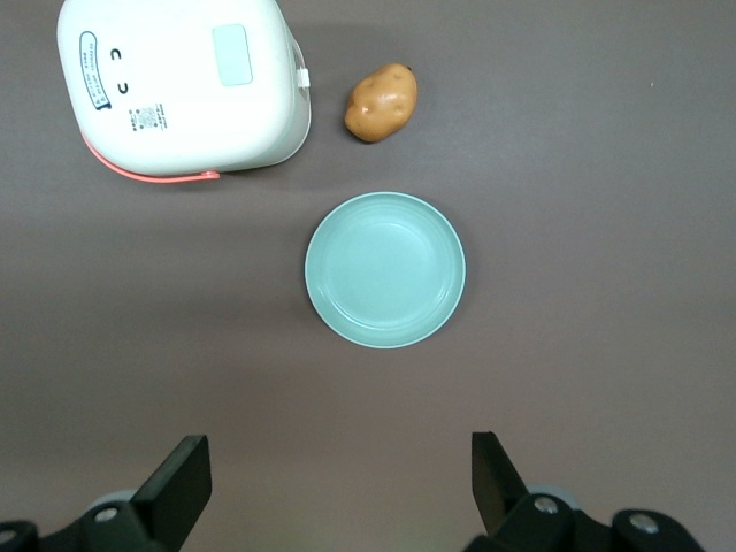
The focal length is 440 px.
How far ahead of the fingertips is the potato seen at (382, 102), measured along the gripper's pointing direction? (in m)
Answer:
About 0.35 m.
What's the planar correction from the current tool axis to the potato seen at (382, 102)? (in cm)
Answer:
Right 2 cm, up 20 cm.
